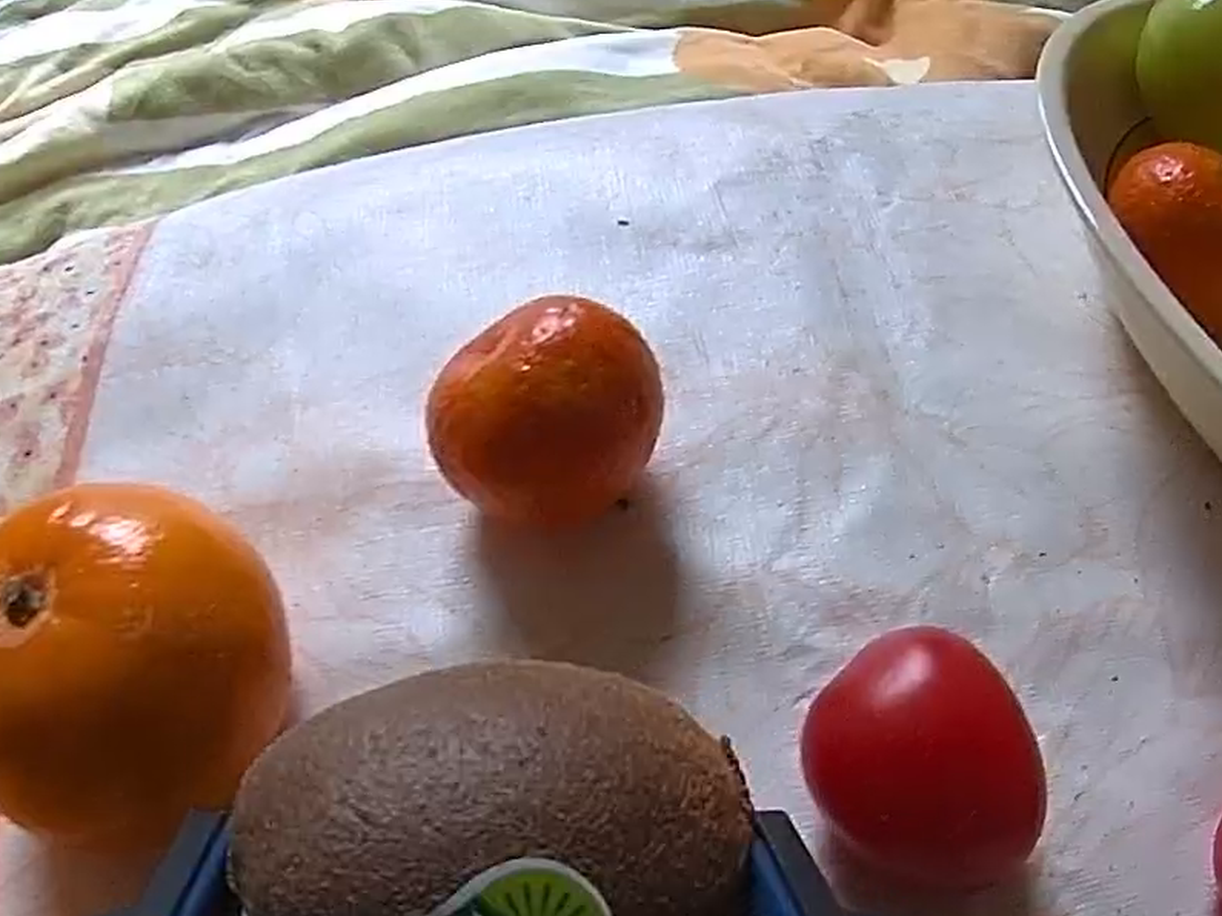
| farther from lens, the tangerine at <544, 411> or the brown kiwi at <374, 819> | The tangerine. |
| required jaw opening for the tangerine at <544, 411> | 37 millimeters. |
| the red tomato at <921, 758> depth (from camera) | 103 millimeters. |
